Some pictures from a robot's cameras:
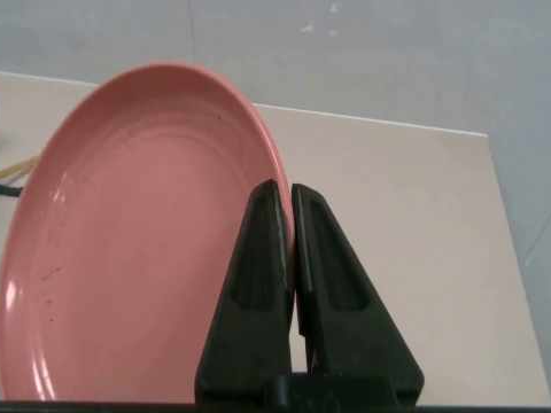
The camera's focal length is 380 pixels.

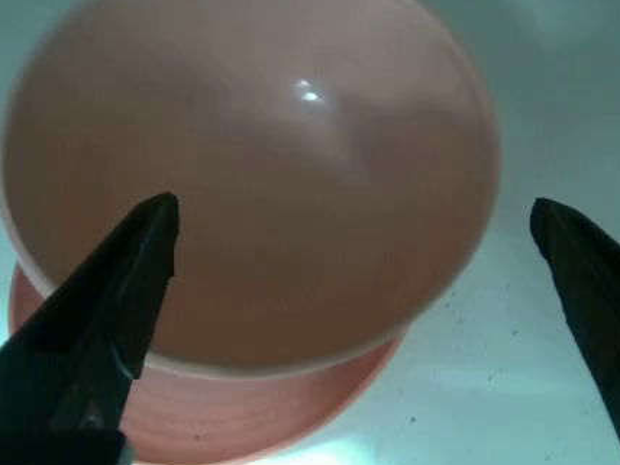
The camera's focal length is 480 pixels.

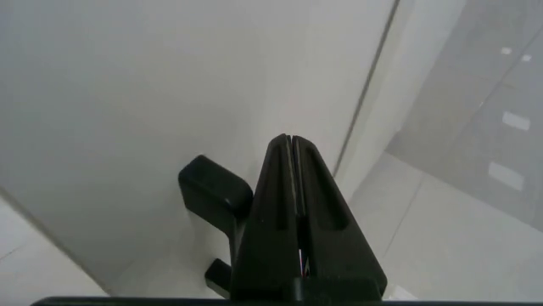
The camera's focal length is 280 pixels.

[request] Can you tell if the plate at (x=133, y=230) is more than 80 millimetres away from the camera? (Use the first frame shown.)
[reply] yes
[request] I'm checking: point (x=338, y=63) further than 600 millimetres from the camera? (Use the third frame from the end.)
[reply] yes
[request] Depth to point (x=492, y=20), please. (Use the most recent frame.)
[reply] ~689 millimetres
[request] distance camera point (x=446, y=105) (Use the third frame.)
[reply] ~860 millimetres
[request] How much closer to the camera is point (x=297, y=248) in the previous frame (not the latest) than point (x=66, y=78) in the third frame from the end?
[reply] 719 millimetres
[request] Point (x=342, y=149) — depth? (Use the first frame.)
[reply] ~731 millimetres
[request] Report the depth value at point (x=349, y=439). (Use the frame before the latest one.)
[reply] ~180 millimetres
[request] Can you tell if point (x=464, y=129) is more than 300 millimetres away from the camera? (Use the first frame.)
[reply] yes
